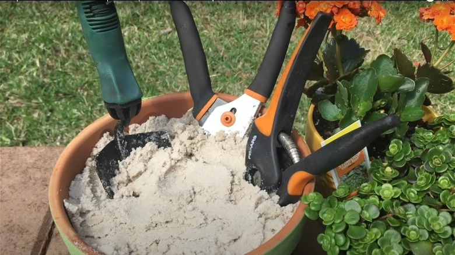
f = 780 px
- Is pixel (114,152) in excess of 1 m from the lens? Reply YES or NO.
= NO.
